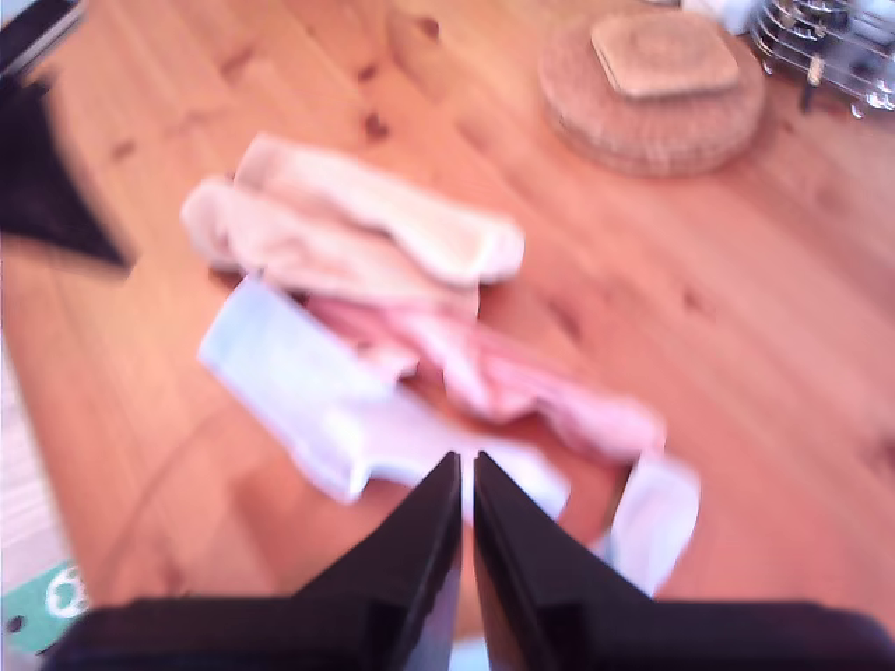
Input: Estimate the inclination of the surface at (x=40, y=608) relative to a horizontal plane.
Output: 0°
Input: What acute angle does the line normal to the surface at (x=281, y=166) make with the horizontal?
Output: 76°
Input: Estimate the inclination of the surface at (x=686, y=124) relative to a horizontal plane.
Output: 13°
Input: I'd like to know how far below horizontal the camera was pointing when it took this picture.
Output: 57°
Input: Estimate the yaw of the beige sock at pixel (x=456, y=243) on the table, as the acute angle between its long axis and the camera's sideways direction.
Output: 30°
